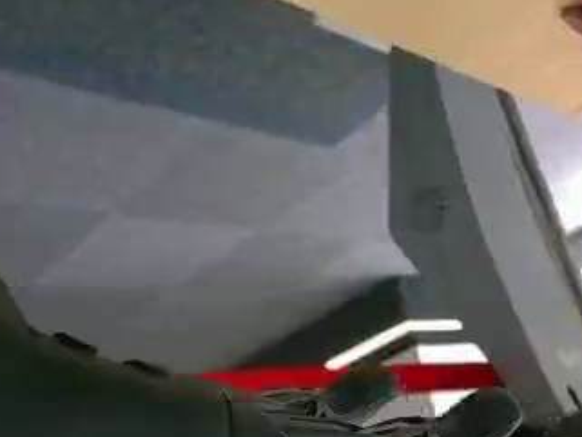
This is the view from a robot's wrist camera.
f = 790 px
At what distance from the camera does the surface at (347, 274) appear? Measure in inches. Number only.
131.4
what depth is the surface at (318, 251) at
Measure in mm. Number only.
3013
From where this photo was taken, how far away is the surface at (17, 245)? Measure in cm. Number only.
241.5
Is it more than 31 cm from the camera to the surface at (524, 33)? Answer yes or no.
yes
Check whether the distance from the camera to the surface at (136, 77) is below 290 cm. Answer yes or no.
yes
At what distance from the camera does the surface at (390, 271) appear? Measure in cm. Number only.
344.5
